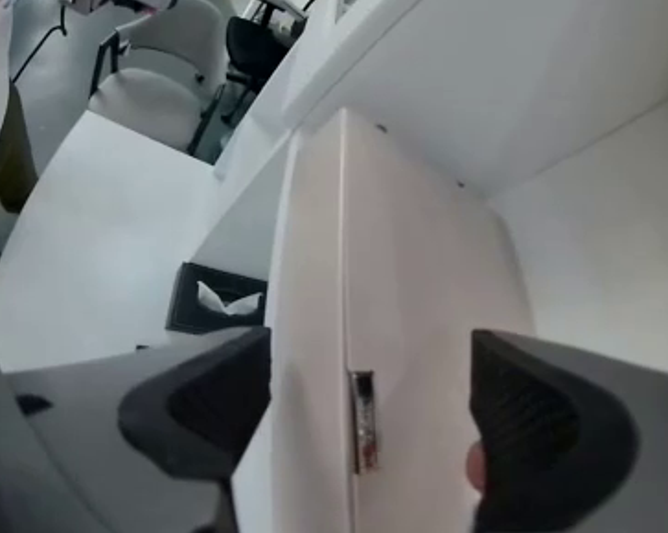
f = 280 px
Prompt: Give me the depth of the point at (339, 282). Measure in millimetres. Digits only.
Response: 120

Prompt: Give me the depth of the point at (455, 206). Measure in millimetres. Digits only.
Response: 203

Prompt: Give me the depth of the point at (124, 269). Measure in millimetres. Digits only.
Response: 537

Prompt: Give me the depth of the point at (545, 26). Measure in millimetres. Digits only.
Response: 102

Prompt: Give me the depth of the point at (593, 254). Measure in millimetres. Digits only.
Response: 193

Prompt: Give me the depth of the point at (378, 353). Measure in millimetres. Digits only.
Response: 119

